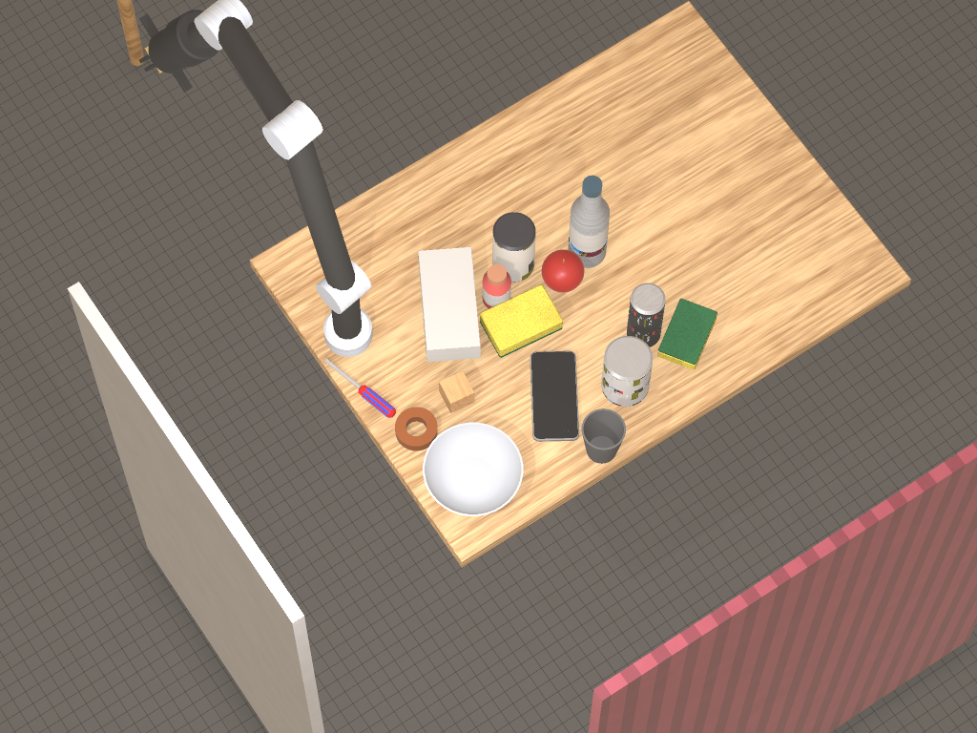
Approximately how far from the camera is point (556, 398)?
4.46 metres

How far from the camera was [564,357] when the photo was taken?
14.730ft

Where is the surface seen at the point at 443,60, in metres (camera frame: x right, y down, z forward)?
(-0.090, -0.604, 5.749)

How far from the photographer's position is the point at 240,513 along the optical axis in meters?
5.37

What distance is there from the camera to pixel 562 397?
4.46 metres

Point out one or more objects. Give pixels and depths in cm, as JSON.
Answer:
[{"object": "screwdriver", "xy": [367, 393], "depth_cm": 445.5}, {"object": "bottle", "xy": [590, 223], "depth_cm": 442.4}]

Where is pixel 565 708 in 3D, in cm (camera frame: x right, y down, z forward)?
(13.8, 61.4, 522.7)

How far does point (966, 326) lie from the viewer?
5526mm

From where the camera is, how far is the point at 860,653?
4.77 meters

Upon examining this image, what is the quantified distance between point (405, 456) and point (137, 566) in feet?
3.48

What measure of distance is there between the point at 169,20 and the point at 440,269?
149.6 cm

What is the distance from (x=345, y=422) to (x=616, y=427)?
1144 millimetres

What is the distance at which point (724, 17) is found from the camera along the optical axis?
18.994 feet

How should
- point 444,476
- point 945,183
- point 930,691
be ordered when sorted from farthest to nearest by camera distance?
1. point 945,183
2. point 930,691
3. point 444,476

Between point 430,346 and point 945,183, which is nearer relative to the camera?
point 430,346

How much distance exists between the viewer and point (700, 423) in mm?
5446

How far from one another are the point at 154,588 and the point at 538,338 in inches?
45.48

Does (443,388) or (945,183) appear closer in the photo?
(443,388)
